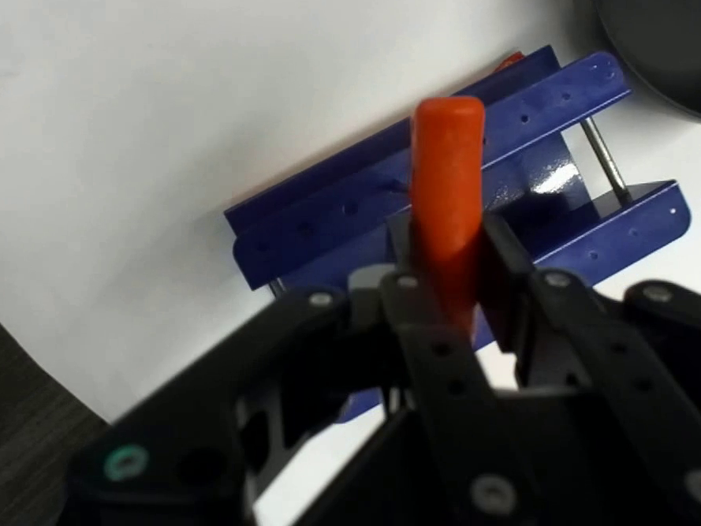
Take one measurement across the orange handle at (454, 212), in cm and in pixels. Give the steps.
Physical size ≈ 1.8 cm
Opposite edges: (411, 211), (481, 213)
Size in pixels = √((481 - 411)² + (213 - 211)²) = 70 px
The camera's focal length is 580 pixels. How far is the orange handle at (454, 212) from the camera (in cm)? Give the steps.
Depth = focal length · physical size / size in pixels = 580 · 1.8 / 70 = 14.9 cm
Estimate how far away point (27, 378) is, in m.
1.139
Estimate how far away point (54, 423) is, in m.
1.145
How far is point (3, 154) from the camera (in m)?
0.306
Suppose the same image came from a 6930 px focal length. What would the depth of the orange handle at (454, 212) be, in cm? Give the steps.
Depth = focal length · physical size / size in pixels = 6930 · 1.8 / 70 = 178.2 cm
